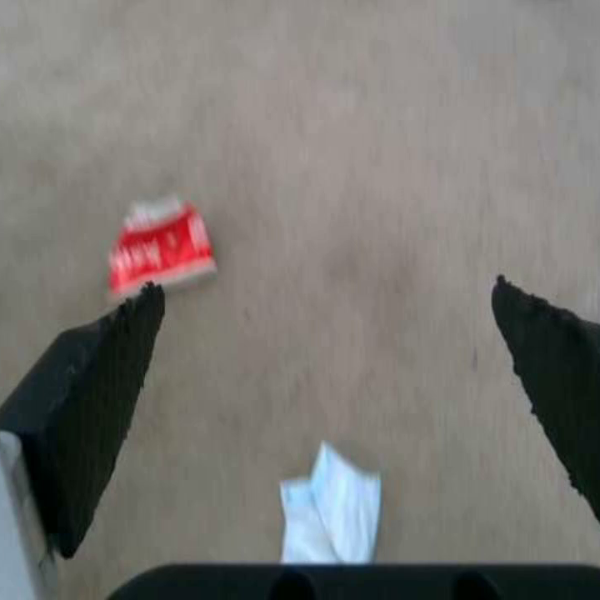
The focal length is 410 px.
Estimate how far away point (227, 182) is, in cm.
73.2
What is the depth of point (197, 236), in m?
0.629
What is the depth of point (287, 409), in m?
0.515
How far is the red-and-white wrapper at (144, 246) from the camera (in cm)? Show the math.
Physical size ≈ 14.9 cm
Endpoints: (109, 257), (207, 229)
Apparent size = √((207 - 109)² + (257 - 229)²) = 102 px
Depth = focal length · physical size / apparent size = 410 · 14.9 / 102 = 59.9 cm
